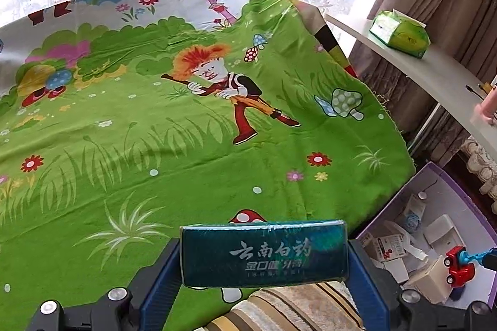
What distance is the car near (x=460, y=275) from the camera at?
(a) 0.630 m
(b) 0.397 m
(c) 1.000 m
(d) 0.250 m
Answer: d
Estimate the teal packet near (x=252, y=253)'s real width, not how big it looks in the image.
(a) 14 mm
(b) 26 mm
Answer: b
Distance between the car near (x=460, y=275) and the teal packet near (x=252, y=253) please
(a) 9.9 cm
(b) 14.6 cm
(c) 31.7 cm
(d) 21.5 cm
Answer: c
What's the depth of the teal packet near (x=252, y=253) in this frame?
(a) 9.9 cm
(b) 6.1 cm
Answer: a
